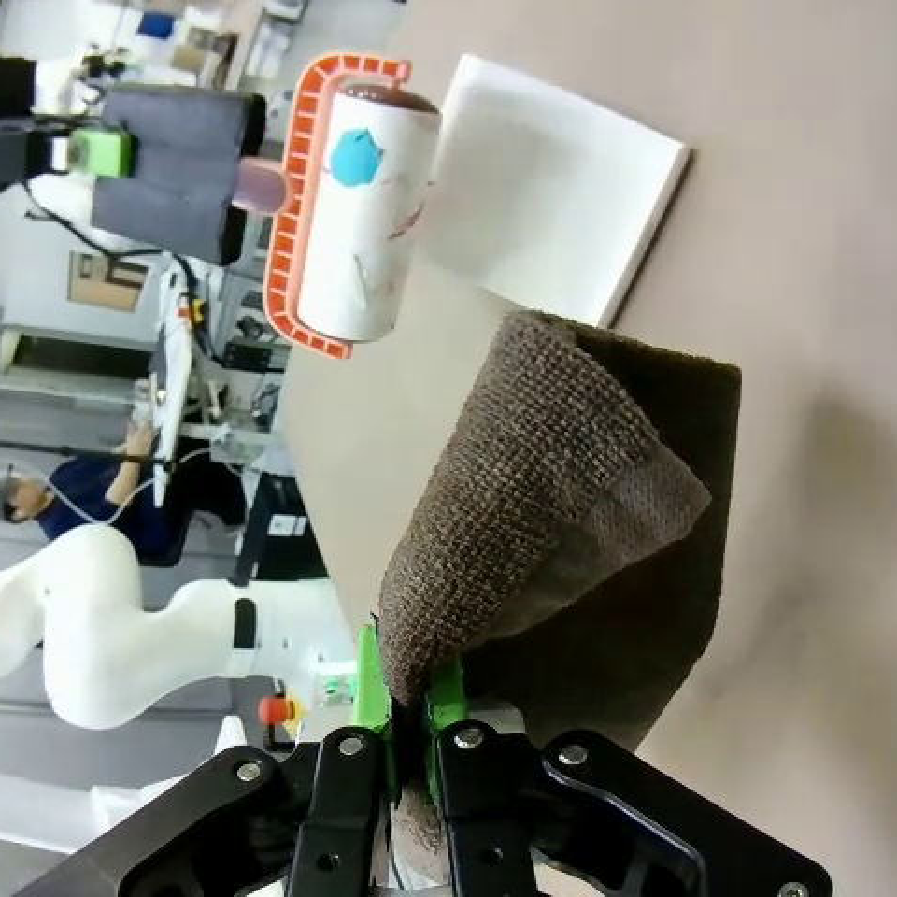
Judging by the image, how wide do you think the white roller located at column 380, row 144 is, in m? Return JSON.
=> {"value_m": 0.042}
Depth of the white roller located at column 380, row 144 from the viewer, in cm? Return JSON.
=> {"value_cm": 24.5}
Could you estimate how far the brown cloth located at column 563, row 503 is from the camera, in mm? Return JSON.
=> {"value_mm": 114}
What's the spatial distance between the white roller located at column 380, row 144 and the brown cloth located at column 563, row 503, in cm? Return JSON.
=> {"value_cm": 18.6}
